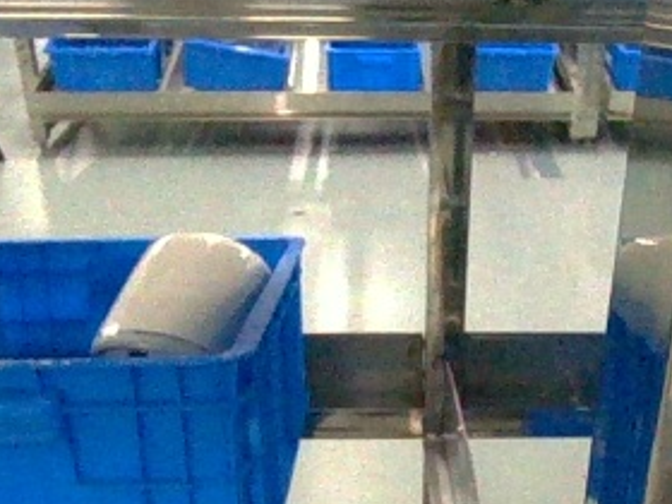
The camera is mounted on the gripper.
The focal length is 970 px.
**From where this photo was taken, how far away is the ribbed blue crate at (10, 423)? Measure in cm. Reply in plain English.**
Its depth is about 57 centimeters.

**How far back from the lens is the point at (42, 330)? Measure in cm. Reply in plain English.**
Close to 100 centimeters.

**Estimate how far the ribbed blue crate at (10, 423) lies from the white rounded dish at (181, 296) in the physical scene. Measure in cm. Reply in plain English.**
Roughly 29 centimeters in a straight line.

